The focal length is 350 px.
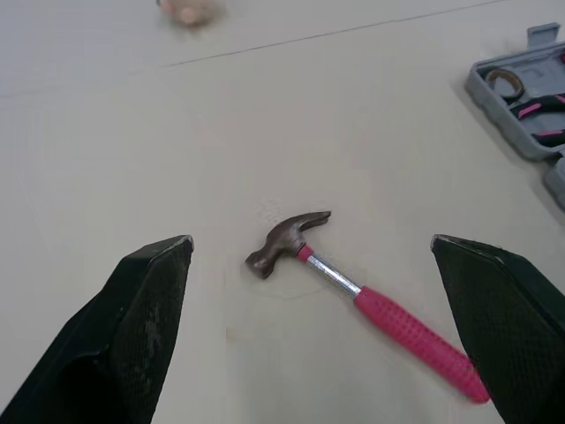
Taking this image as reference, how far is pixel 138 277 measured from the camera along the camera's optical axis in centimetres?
6.9

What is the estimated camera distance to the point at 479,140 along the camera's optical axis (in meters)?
0.325

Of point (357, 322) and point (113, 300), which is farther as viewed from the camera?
point (357, 322)

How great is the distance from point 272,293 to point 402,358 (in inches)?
3.85

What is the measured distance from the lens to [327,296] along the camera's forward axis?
24.9cm

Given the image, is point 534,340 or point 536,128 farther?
point 536,128

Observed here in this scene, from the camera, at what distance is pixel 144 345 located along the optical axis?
0.220ft

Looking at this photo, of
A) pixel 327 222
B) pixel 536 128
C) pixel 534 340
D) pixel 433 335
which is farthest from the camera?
pixel 536 128

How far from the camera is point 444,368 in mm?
212

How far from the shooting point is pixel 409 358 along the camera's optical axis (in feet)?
0.765

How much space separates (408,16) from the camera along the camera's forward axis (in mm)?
409

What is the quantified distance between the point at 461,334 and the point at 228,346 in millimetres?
172

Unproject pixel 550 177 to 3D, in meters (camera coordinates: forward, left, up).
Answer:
(0.298, -0.231, 0.031)

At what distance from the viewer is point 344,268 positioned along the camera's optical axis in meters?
0.259

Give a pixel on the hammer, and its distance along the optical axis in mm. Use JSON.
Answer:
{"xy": [353, 288], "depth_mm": 244}

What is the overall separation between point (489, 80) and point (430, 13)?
12.6 cm

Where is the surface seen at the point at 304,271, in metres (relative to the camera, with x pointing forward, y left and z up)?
(0.256, -0.015, -0.043)

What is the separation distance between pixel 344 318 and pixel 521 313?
186 millimetres
